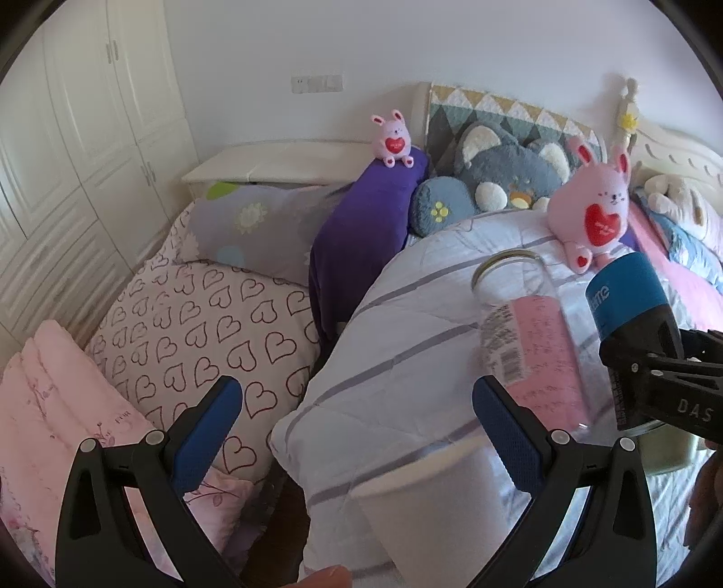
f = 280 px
- How far off is the smaller pink rabbit from whoever took this picture? A rough figure will do.
- 67 cm.
- Looking at this photo, is the purple cushion or the point at (x=169, y=319) farther from where the picture was taken?
- The point at (x=169, y=319).
- What distance separates the white quilt @ (x=407, y=324) from the camera? A rough figure will do.
- 22 cm.
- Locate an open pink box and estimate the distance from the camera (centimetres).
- Not in frame.
- I'd like the distance from the camera to the point at (x=208, y=101). A rough figure will do.
- 112 cm.
- Quick one: depth of the point at (x=147, y=174)? A rough figure will do.
- 115 cm.
